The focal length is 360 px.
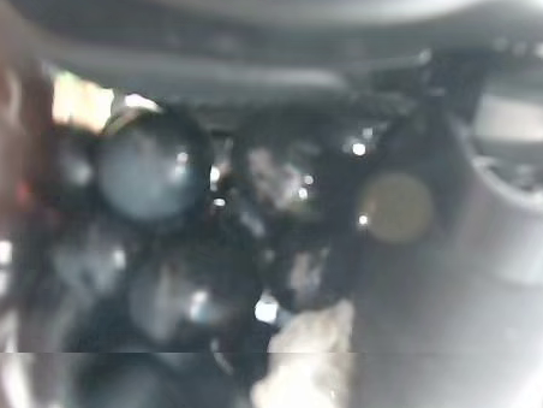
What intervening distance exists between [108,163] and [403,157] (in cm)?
5.4

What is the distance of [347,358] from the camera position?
0.06 m

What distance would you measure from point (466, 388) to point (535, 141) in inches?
1.48

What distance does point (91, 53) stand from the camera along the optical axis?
0.07m

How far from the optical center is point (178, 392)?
0.07m

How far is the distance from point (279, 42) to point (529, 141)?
0.127 feet

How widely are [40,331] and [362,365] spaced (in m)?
0.07

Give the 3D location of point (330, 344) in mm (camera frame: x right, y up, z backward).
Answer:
(11, -25, -62)

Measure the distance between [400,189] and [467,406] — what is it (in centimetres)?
3.6

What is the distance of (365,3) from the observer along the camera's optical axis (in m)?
0.07

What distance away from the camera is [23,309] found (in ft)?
0.26

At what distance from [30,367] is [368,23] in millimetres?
92

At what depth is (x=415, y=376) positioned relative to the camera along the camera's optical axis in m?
0.05

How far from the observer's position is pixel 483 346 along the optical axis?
0.05 m

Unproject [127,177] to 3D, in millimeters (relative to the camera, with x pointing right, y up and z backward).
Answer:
(-27, 5, -74)

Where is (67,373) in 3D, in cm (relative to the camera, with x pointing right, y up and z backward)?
(-4.1, -3.4, -7.5)

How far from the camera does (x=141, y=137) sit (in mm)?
74

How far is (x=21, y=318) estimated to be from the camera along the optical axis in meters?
0.08

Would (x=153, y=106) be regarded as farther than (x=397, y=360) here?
Yes

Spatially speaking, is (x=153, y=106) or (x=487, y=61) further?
(x=153, y=106)
